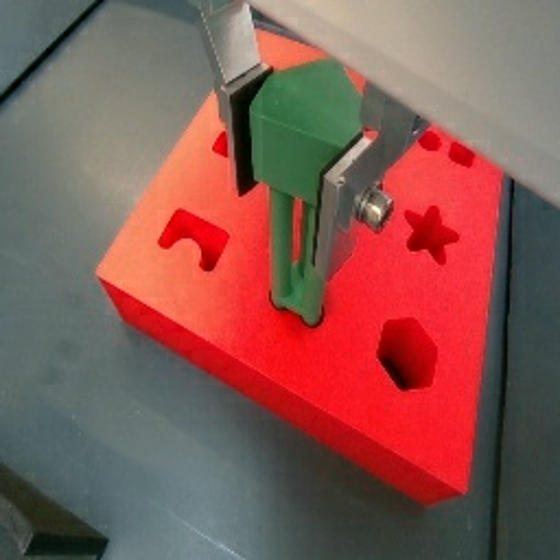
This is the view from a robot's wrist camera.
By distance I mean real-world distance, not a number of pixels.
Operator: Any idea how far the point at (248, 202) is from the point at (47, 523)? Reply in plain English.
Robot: Roughly 0.171 m in a straight line.
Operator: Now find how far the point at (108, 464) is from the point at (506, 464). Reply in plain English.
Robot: Straight line: 0.251 m.
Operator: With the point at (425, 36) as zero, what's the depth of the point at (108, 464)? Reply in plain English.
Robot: Depth difference is 0.153 m.
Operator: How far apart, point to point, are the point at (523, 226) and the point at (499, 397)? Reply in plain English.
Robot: I'd say 0.117 m.
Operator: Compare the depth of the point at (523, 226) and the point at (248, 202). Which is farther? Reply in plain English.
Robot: The point at (523, 226), it's more distant.
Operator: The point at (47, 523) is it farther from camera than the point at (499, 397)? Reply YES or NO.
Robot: NO
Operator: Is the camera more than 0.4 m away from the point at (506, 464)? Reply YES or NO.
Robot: NO
